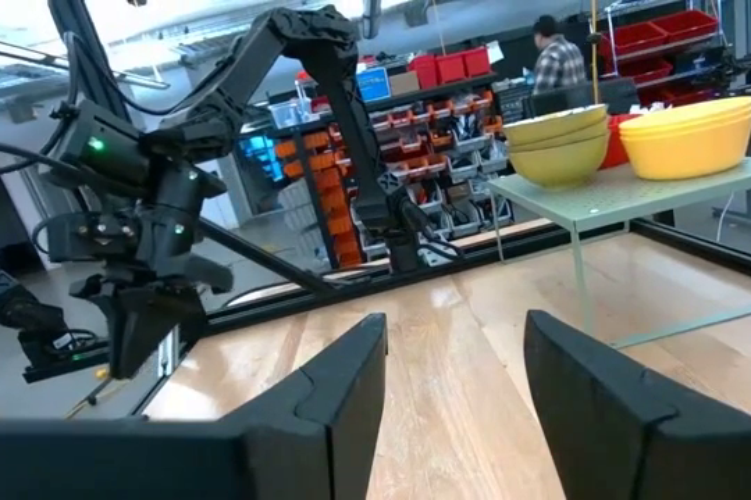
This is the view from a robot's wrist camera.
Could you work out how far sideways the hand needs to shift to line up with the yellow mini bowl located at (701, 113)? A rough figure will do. Right 10 in
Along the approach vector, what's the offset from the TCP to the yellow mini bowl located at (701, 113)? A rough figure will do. 13 in
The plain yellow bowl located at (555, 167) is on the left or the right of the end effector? Right
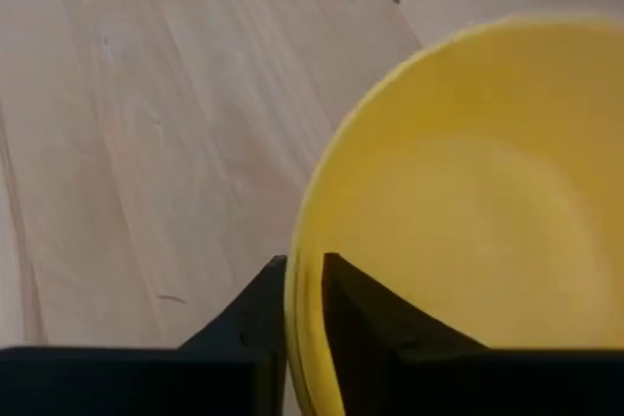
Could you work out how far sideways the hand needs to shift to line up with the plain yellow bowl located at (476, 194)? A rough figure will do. Right 2 in
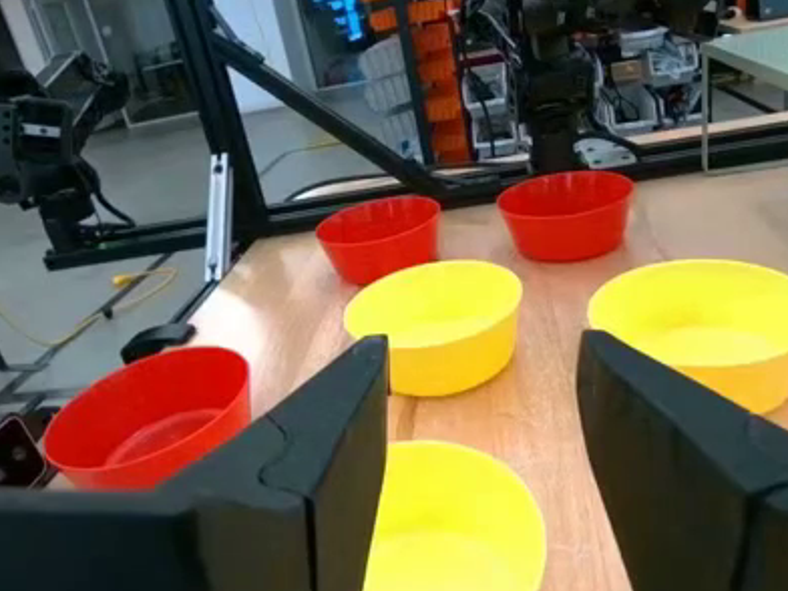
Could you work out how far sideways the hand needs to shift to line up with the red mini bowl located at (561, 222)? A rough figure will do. Right 4 in
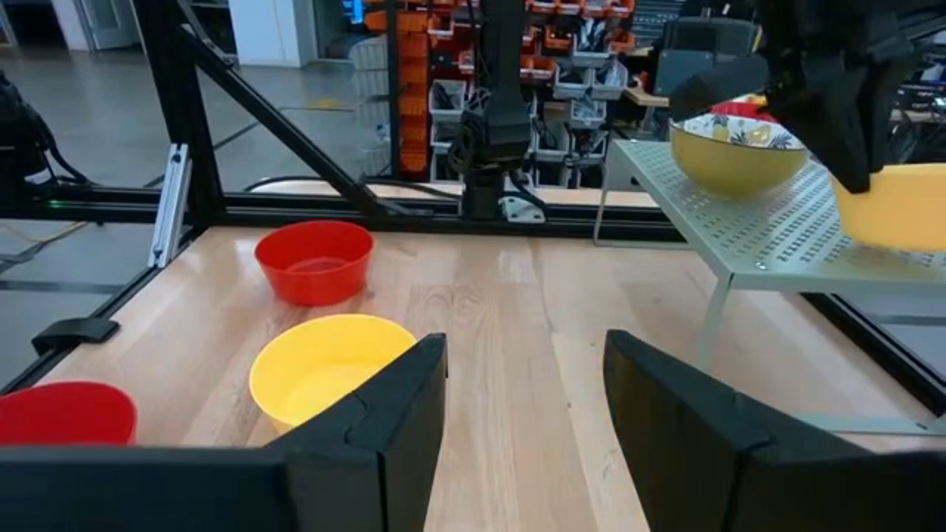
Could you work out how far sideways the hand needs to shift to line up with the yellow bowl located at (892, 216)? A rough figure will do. Right 10 in
